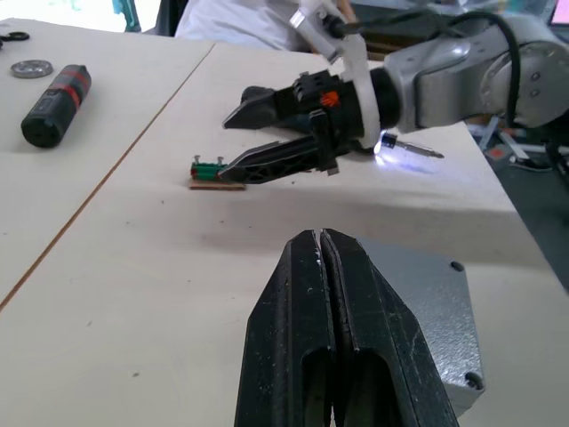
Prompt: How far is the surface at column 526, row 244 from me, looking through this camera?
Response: 0.304 meters

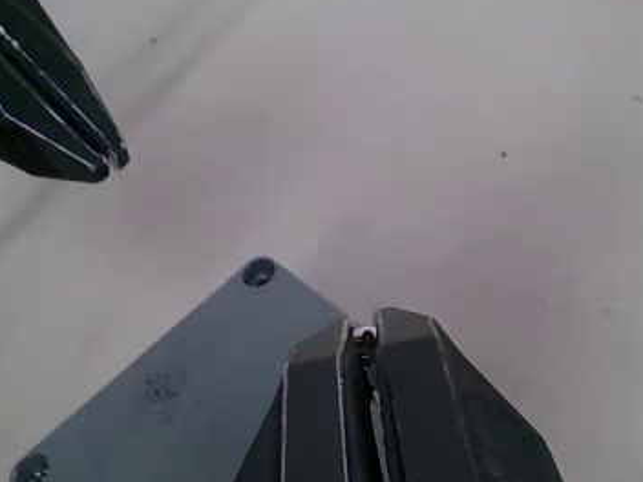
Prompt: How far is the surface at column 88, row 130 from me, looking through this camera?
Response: 0.127 meters

